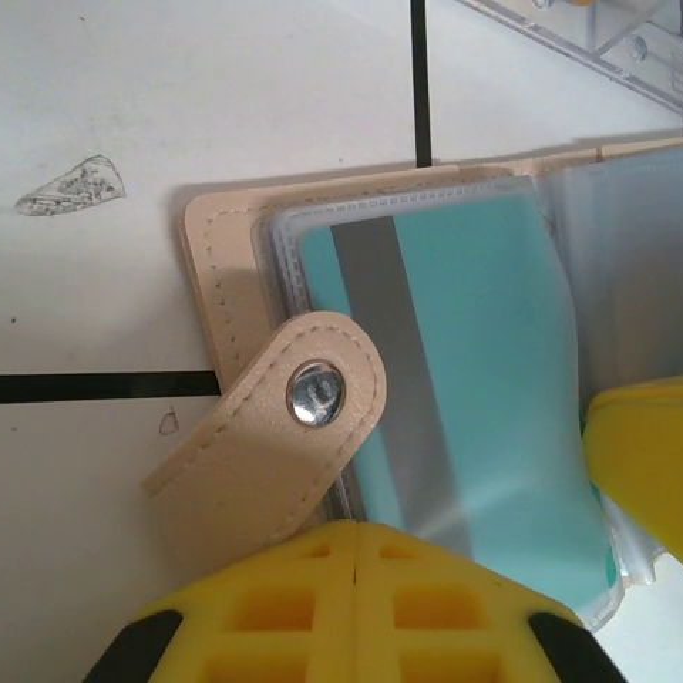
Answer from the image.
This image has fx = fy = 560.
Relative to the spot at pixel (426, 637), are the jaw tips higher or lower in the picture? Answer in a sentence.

In the picture, the jaw tips appear higher than the spot at pixel (426, 637).

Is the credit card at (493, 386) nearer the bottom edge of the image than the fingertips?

No.

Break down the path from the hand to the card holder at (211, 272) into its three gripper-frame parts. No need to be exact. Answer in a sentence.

I'd say 2 cm to the left, 4 cm up and 2 cm forward.

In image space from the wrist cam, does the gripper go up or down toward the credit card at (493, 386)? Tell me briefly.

Up in the wrist-cam view.

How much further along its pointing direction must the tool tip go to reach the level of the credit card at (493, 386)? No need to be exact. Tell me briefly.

About 2 cm, forward only.

